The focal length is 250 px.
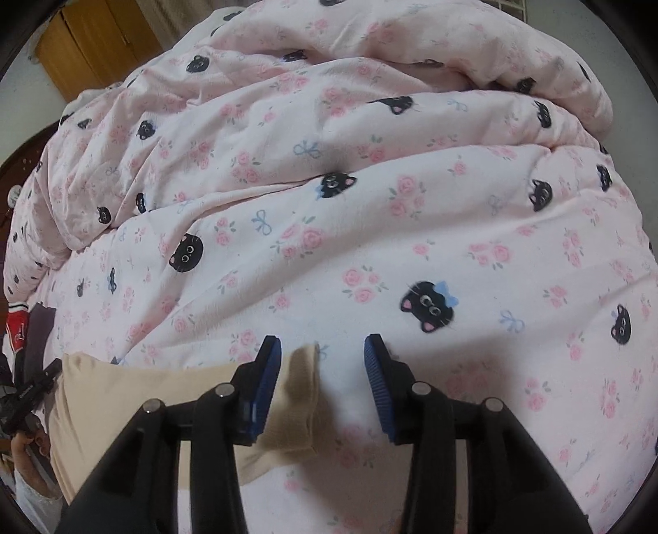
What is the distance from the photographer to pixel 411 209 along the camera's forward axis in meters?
0.148

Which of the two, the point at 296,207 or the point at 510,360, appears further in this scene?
the point at 296,207

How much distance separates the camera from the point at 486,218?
145 millimetres

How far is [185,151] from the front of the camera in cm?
18.8

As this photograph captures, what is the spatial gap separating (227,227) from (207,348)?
3.62 inches

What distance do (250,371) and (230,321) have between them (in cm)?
8.8

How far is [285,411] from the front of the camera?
0.424 ft

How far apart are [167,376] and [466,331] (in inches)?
8.43

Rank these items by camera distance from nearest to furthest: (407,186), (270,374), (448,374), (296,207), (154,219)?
(270,374), (448,374), (407,186), (296,207), (154,219)

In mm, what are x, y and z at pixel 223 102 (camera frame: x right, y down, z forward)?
(-85, -148, 167)

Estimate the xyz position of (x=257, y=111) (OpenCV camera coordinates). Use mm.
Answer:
(-52, -130, 165)

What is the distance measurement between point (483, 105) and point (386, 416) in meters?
0.220

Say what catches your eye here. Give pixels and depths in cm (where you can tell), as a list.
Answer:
- wooden wardrobe (95, 45)
- ridge (329, 82): 14.9 cm
- cream garment (300, 378): 13.9 cm

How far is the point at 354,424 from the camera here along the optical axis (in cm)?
12.5

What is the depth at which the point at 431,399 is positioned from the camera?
0.231ft

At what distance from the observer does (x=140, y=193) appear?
24.1cm

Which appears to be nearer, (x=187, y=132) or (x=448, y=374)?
(x=448, y=374)

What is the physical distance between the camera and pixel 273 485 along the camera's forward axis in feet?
0.375
